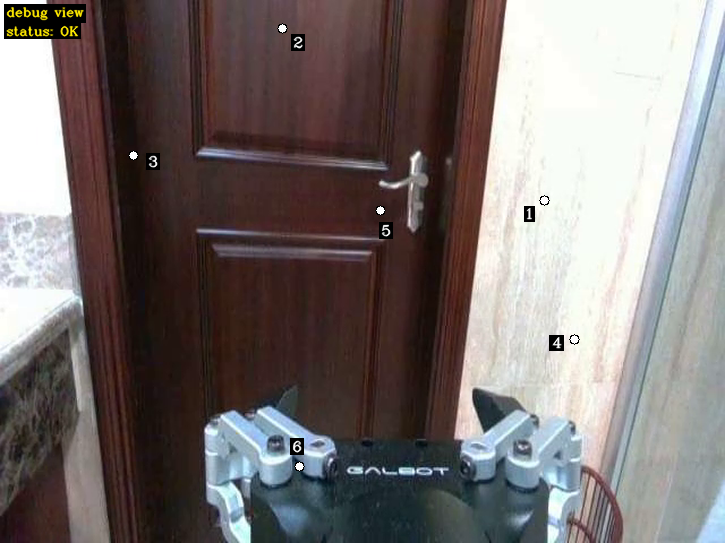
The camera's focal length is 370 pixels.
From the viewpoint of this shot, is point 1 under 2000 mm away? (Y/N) Y.
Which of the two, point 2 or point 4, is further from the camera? Point 4.
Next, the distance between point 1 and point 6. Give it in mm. 818 mm.
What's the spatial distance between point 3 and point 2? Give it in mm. 353 mm.
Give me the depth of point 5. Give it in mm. 851 mm.
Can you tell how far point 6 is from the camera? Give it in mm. 136 mm.
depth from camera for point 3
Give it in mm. 715 mm.
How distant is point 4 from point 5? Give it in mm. 541 mm.
